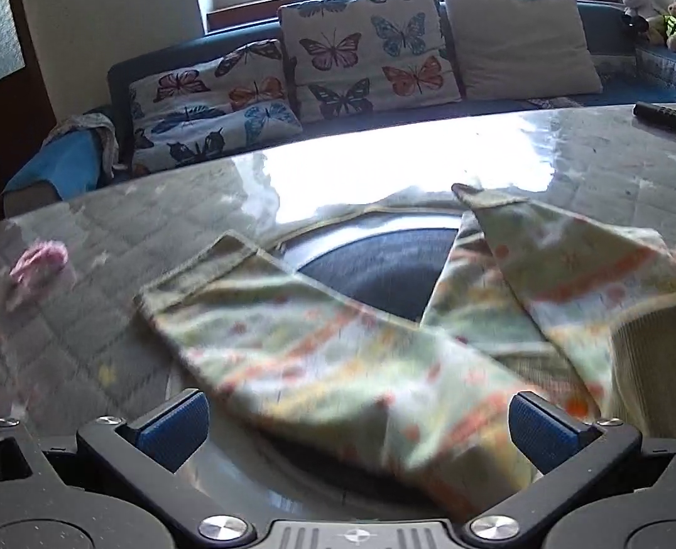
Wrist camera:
[INFO] spatial distance the small light-green patterned garment @ (356, 361) to pixel (646, 344): 6.3 in
[INFO] the small light-green patterned garment @ (356, 361) camera distance: 10.0 in
[INFO] distance from camera to pixel (646, 344): 4.9 in
[INFO] distance from pixel (274, 194) to pixel (4, 254): 13.6 in
[INFO] nearer the camera, pixel (105, 209) or pixel (601, 281): pixel (601, 281)
